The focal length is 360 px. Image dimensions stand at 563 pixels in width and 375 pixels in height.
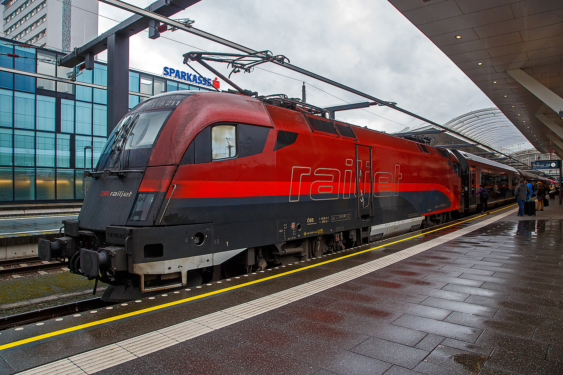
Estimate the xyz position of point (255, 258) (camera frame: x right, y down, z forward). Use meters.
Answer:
(-0.47, 1.29, 6.58)

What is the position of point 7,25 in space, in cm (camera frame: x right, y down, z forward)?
(-5100, -3016, 6725)

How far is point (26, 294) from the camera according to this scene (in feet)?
22.4

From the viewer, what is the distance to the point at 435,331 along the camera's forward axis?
391 centimetres

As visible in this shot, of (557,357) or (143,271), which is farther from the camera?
(143,271)

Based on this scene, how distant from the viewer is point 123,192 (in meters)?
5.43

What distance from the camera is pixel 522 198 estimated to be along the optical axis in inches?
673

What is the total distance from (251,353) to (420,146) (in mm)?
11027

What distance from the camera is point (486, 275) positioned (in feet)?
20.5

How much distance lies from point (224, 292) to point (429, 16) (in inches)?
377

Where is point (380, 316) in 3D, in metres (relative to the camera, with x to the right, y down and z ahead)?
(1.20, 1.56, 4.38)

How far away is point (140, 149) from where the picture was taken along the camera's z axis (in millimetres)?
5590

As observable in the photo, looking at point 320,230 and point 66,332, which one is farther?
point 320,230

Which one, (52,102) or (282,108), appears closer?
(282,108)

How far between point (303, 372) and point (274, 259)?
392 centimetres

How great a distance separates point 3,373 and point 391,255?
6.80 m

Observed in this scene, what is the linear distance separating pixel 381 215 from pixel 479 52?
25.7ft

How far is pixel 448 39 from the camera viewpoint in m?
11.8

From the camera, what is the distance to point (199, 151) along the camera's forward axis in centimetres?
538

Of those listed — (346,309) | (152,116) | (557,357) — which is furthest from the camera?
(152,116)

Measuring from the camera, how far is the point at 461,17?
33.7 ft

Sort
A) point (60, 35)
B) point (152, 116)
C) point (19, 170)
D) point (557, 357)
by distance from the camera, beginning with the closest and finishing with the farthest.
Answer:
point (557, 357), point (152, 116), point (19, 170), point (60, 35)

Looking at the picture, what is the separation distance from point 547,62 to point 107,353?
16.8m
